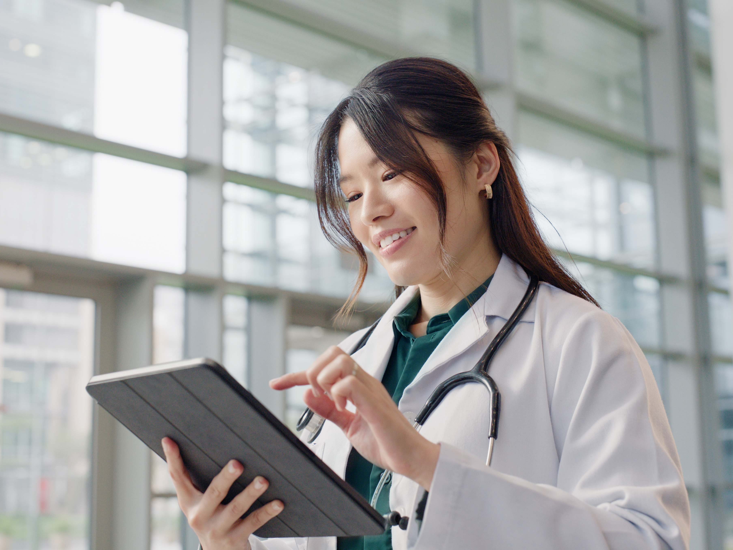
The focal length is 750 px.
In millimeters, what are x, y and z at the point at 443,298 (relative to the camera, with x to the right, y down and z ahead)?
(133, 41, 1294)

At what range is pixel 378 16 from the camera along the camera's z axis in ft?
15.9

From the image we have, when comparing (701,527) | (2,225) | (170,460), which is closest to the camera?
(170,460)

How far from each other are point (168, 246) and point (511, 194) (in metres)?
2.85

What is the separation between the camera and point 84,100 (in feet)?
11.8

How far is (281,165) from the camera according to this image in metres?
4.24

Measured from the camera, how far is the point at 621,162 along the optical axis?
20.3ft

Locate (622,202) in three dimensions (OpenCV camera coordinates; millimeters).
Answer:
(2093, -589, 6159)

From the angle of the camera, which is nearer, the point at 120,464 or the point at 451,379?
the point at 451,379

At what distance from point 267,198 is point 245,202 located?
0.47 ft

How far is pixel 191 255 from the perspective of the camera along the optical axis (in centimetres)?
385

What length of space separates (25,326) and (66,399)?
0.38m

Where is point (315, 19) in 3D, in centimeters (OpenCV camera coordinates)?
(-30, -151, 440)

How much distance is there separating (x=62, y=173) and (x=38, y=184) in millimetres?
126

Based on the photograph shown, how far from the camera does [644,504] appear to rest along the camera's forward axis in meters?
0.85

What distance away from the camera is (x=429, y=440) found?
0.93 metres

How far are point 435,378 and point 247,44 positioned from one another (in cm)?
352

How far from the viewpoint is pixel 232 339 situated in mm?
4067

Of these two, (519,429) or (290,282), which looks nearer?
(519,429)

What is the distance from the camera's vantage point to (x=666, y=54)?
650cm

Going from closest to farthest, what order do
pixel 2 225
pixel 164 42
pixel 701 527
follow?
pixel 2 225 → pixel 164 42 → pixel 701 527

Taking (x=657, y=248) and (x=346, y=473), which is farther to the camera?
(x=657, y=248)

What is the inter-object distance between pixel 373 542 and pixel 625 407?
41 centimetres
